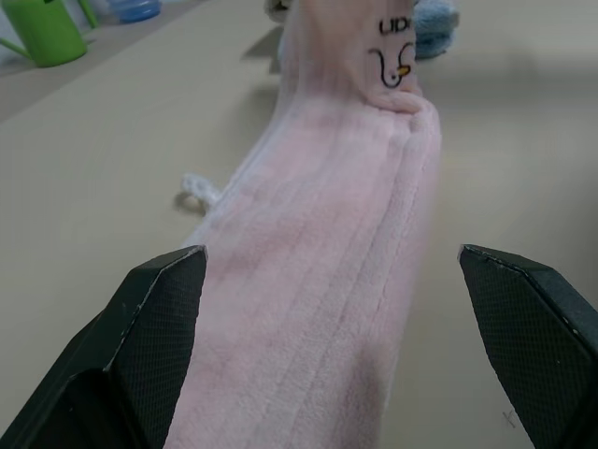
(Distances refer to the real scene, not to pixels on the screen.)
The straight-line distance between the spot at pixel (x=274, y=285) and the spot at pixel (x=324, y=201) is 2.2 in.
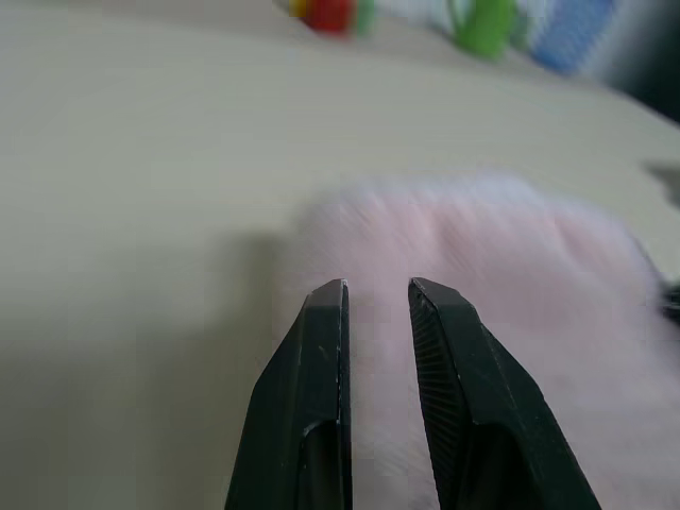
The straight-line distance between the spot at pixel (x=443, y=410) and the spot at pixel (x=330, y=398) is 0.8 in.
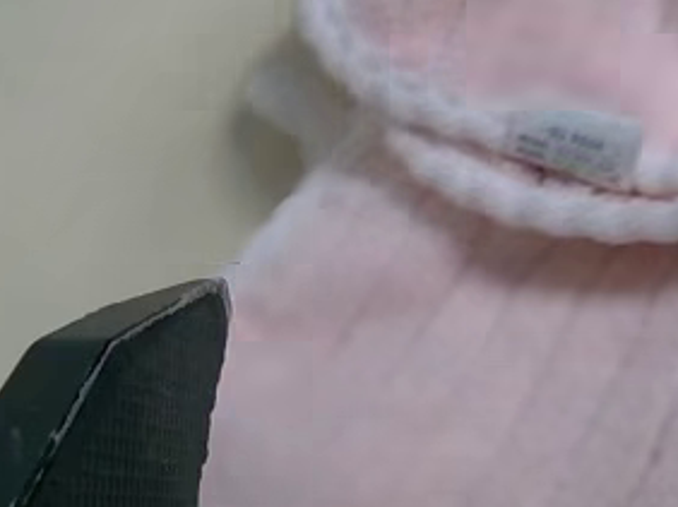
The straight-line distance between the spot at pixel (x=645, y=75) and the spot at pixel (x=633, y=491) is 3.5 in.
